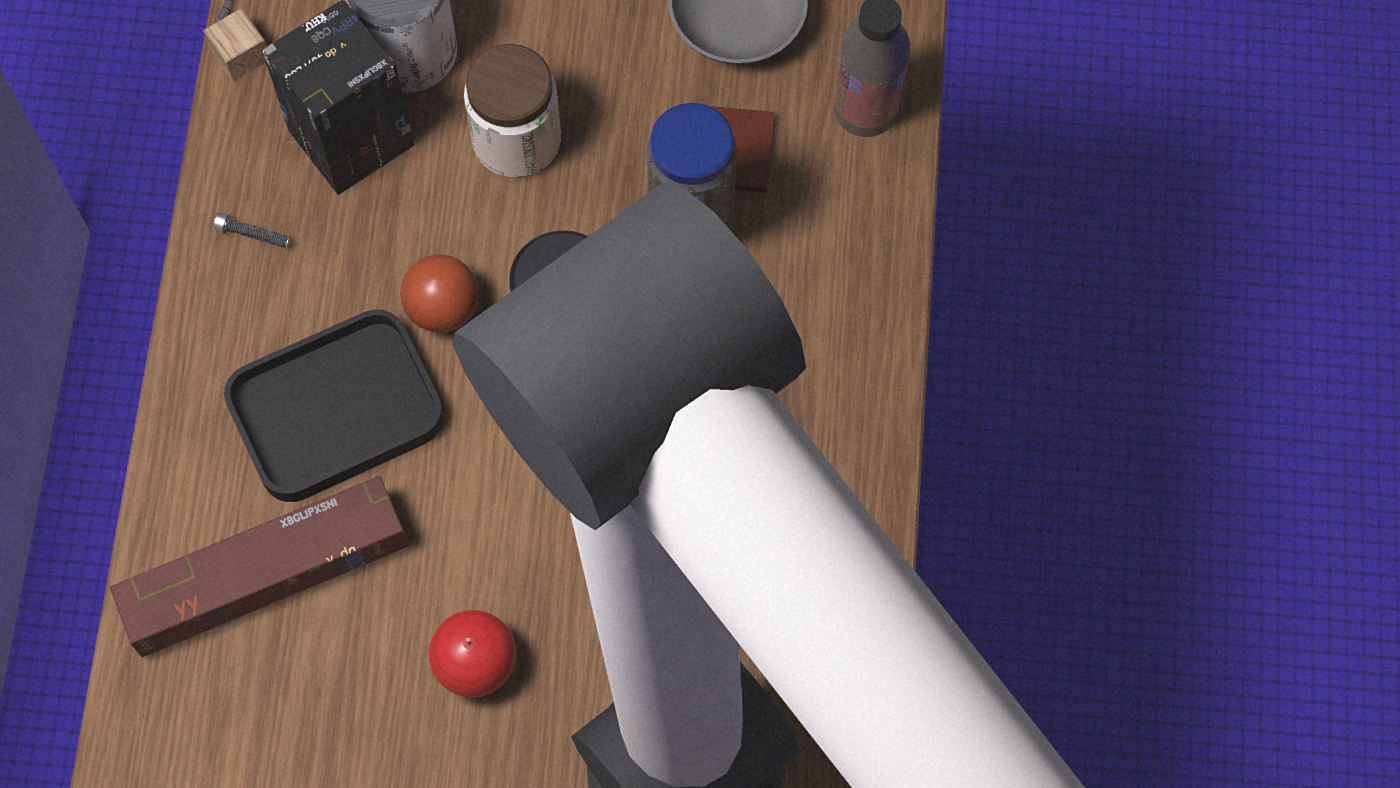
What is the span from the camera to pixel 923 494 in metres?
2.441

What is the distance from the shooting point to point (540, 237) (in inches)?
66.32

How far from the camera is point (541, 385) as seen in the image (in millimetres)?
953

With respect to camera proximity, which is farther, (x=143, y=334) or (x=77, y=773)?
(x=143, y=334)

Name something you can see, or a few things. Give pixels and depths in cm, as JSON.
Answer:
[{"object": "box", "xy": [340, 96], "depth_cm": 169.9}, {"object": "tray", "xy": [333, 405], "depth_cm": 175.2}]

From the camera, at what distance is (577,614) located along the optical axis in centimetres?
170.2

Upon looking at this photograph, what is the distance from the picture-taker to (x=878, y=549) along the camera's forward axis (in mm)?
987

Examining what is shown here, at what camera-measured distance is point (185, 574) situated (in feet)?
5.479

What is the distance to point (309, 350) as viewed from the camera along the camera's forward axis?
1763mm

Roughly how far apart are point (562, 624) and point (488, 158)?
0.356m

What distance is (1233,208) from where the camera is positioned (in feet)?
8.385

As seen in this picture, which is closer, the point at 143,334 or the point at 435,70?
the point at 435,70

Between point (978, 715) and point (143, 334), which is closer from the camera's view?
point (978, 715)

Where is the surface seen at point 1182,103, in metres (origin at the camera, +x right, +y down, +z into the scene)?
(0.518, -0.312, 2.599)

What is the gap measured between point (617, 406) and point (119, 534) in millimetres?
856

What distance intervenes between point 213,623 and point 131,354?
860 millimetres

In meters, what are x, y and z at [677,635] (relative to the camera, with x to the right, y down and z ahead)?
(-0.012, 0.124, 1.238)

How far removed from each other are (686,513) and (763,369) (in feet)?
0.219
